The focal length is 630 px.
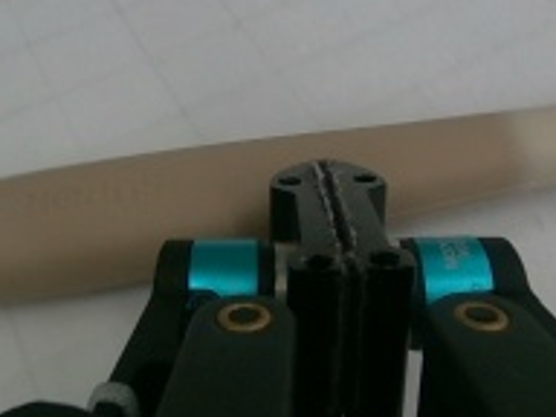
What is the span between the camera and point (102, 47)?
0.149 m

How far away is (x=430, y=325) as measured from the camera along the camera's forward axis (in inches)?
2.76

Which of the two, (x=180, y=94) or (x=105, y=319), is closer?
(x=105, y=319)

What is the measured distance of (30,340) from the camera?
94mm

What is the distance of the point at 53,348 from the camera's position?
94mm

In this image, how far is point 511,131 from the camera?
0.345 ft

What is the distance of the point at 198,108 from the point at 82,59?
0.107 ft

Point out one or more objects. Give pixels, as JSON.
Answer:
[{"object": "spoon handle", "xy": [79, 218]}]

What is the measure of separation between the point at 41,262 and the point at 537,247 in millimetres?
86

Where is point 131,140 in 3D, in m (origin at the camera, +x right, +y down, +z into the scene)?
(-0.031, -0.015, 0.134)

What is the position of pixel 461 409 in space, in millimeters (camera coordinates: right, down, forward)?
(18, 20, 62)

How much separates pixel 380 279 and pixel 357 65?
8.2cm

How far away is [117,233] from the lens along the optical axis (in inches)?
3.60

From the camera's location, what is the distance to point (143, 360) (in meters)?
0.073

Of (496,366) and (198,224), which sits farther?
(198,224)

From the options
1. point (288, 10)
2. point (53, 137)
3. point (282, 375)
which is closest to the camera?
point (282, 375)

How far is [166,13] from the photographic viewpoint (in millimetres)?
155

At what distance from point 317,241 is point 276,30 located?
0.087 meters
